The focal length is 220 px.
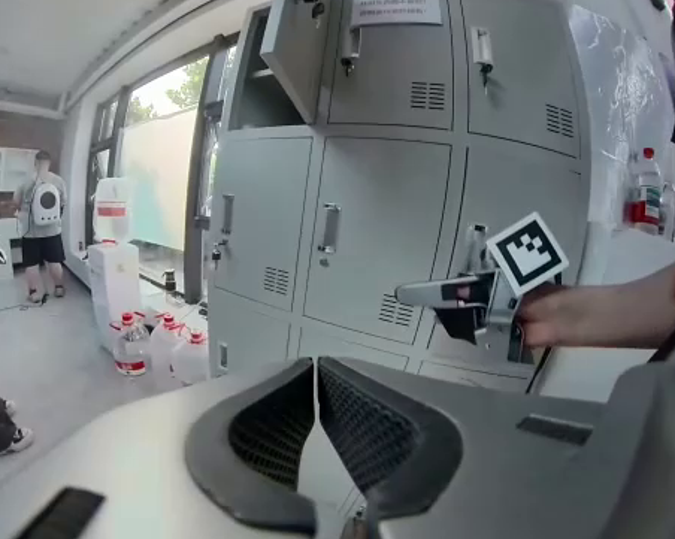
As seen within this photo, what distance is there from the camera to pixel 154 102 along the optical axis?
1503mm

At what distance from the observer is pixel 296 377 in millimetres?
93

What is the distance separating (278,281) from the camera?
1.777 ft

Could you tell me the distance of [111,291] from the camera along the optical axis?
1.07 m

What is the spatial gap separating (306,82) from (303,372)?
472 millimetres

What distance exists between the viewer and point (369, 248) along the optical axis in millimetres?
469

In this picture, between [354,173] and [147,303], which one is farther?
[147,303]

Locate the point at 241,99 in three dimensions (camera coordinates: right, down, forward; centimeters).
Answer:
(-26.2, -48.1, 49.6)

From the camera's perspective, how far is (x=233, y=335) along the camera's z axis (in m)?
0.62

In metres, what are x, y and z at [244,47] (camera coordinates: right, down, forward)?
(-0.254, -0.648, 0.441)

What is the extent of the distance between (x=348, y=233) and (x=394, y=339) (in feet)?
0.83

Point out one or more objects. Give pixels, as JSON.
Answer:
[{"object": "open door", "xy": [297, 24]}]

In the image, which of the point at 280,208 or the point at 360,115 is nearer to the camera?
the point at 360,115

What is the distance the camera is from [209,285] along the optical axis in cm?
60.8

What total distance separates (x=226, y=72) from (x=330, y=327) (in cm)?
201.4

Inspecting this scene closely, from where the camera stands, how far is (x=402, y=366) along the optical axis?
1.630 ft

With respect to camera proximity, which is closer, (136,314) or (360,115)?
(360,115)

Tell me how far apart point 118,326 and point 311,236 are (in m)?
1.33
